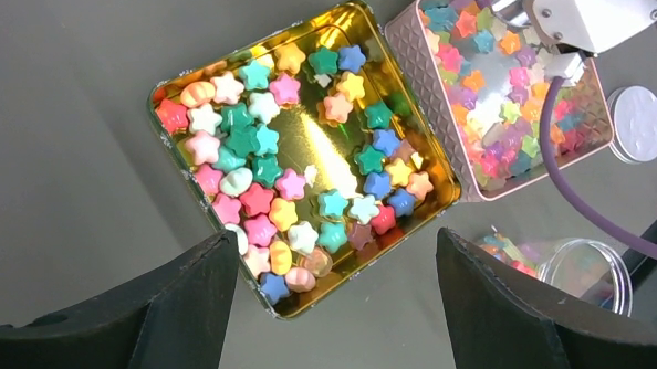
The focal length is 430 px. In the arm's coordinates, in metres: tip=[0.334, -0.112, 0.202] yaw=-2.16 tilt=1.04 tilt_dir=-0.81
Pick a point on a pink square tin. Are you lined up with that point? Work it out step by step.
Pink square tin: pixel (416, 74)
Where the gripper would land if it went straight down: (258, 241)
Gap right in the picture ~ 0.125 m
Gap up in the picture ~ 0.134 m
Picture right, in the arm's axes = (cos(yaw), sin(yaw)) = (cos(-2.16), sin(-2.16)) = (-0.556, -0.831)
Picture up, in the arm's axes = (-sin(yaw), cos(yaw)) = (0.831, -0.556)
Move = gap right * picture right + gap up * picture up = 0.125 * (-0.556, -0.831) + 0.134 * (0.831, -0.556) = (0.042, -0.178) m
Target = tip + move = (0.334, -0.112) + (0.042, -0.178) = (0.376, -0.290) m
Length of the move = sqrt(0.042**2 + (-0.178)**2) = 0.183 m
Lined up (within 0.02 m)? 0.183 >= 0.02, so no
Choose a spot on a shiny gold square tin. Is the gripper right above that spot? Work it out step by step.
Shiny gold square tin: pixel (319, 140)
Where the gripper would land if it went straight down: (258, 241)
Gap right in the picture ~ 0.048 m
Gap up in the picture ~ 0.078 m
Picture right, in the arm's axes = (cos(yaw), sin(yaw)) = (cos(-2.16), sin(-2.16)) = (-0.556, -0.831)
Picture up, in the arm's axes = (-sin(yaw), cos(yaw)) = (0.831, -0.556)
Move = gap right * picture right + gap up * picture up = 0.048 * (-0.556, -0.831) + 0.078 * (0.831, -0.556) = (0.038, -0.083) m
Target = tip + move = (0.334, -0.112) + (0.038, -0.083) = (0.372, -0.195) m
Length of the move = sqrt(0.038**2 + (-0.083)**2) = 0.091 m
Lined up (within 0.02 m)? 0.091 >= 0.02, so no
